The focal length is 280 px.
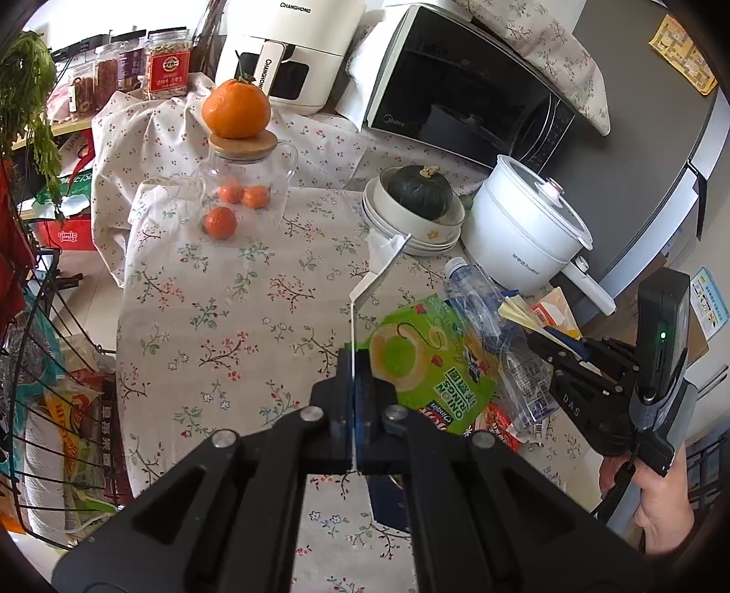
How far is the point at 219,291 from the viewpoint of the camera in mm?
287

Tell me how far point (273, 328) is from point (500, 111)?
553mm

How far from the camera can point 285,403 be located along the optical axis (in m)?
0.239

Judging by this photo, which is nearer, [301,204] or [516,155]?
[301,204]

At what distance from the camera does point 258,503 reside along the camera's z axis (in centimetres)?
4.5

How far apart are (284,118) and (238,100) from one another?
217 millimetres

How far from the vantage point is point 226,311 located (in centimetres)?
27.6

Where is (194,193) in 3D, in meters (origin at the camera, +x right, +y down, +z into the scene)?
(-0.178, -0.105, 0.266)

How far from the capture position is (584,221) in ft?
1.819

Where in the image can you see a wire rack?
(41, 388)

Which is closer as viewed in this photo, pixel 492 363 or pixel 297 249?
pixel 492 363

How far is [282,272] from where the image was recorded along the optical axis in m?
0.334

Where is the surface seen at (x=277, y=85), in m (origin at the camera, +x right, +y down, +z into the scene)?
(-0.131, -0.351, 0.382)

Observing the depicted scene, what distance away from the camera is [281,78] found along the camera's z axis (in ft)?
1.226

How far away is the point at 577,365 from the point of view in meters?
0.154

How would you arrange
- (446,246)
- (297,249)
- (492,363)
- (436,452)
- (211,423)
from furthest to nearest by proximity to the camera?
(446,246)
(297,249)
(492,363)
(211,423)
(436,452)

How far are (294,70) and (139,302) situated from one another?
431mm

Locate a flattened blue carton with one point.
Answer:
(381, 269)

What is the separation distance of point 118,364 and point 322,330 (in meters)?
0.224

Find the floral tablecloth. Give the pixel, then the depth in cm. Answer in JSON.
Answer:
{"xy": [219, 310], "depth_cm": 27.3}
